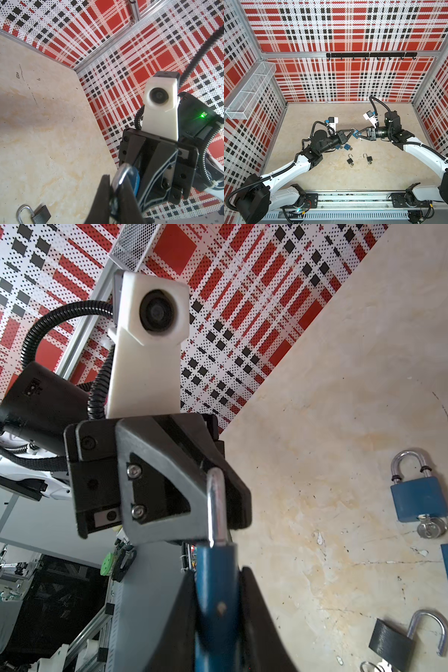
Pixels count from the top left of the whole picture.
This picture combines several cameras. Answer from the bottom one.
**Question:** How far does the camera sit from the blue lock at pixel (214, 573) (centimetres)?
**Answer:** Approx. 7.4 centimetres.

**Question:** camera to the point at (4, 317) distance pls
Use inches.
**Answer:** Approx. 20.9 inches.

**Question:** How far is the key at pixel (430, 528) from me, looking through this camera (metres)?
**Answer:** Approx. 0.269 metres.

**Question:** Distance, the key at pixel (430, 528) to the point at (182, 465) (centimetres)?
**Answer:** Approx. 28.9 centimetres.

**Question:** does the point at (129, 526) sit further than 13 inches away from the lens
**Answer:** No.

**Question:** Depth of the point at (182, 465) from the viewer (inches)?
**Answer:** Approx. 4.2 inches.

